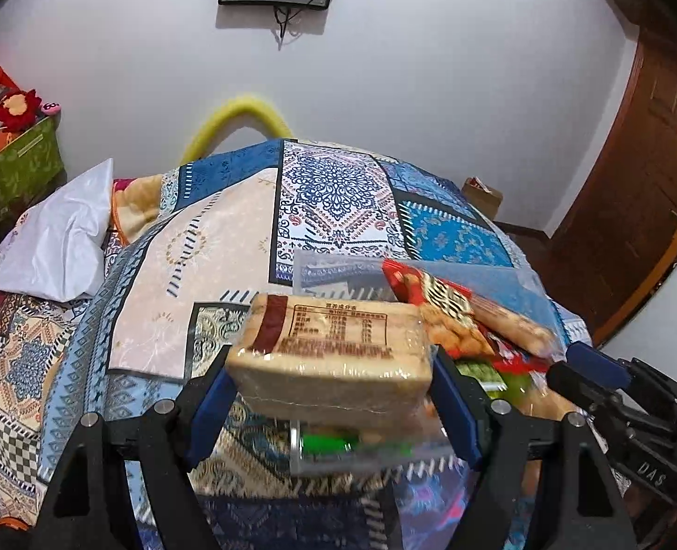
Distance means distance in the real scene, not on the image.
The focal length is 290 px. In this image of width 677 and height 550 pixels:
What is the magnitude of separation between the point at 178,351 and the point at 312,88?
3.625 feet

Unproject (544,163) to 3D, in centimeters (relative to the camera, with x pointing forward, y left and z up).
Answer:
(135.8, -129.3, 69.4)

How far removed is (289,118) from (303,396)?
3.919 ft

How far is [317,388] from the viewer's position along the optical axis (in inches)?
3.63

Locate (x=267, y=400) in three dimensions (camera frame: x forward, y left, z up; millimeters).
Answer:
(100, 27, -48)

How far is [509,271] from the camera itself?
0.854 ft

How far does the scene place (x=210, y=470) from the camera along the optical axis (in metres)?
0.17

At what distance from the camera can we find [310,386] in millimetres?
92

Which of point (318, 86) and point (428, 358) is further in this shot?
point (318, 86)

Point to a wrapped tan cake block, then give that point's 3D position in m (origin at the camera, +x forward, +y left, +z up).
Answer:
[334, 358], at (0.093, 0.001, -0.028)

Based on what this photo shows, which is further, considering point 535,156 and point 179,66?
point 535,156

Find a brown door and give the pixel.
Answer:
(651, 181)

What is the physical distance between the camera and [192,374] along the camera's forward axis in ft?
0.73

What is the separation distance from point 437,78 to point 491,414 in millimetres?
1333

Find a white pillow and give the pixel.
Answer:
(59,237)

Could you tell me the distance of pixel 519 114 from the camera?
1.11 m

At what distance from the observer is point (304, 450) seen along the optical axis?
14.1cm

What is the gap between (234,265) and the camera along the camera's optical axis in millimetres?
291

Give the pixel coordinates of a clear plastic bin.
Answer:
[357,456]

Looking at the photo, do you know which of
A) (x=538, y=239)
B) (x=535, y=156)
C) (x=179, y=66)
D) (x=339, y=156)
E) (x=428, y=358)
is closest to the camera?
(x=428, y=358)

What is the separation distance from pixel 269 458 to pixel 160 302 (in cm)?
18.3
